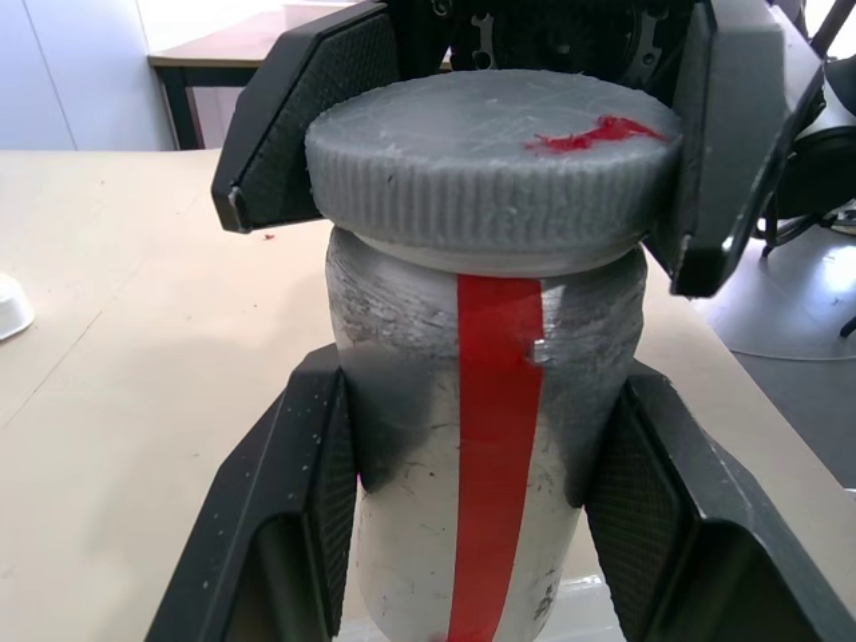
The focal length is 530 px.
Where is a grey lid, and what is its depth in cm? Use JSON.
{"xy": [442, 167], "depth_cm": 5.3}
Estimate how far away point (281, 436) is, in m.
0.07
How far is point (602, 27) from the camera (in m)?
0.11
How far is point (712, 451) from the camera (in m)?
0.06
